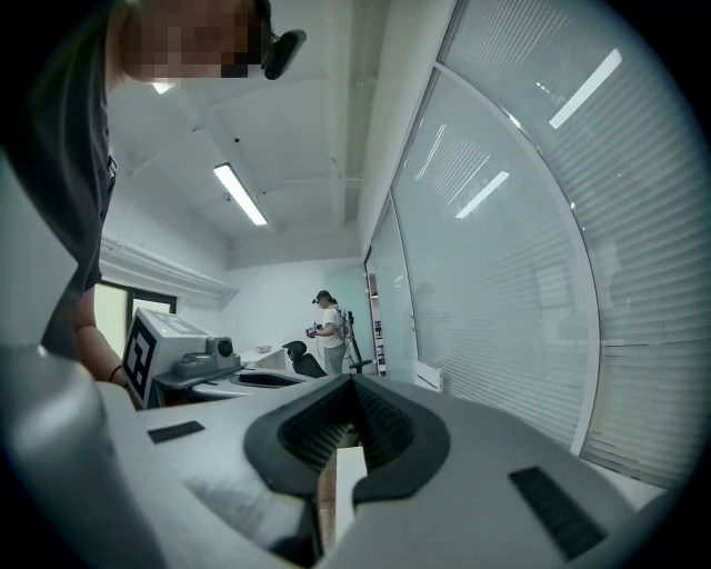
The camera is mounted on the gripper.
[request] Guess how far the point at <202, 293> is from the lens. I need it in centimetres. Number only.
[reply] 252.9
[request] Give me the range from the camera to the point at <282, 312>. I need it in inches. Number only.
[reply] 122.7
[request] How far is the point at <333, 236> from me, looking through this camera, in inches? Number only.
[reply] 141.7
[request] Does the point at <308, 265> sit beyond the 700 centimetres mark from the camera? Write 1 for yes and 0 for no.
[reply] 0
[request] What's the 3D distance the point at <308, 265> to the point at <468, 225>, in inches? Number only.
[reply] 123.9
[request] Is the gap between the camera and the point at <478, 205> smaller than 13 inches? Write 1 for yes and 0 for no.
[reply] 0
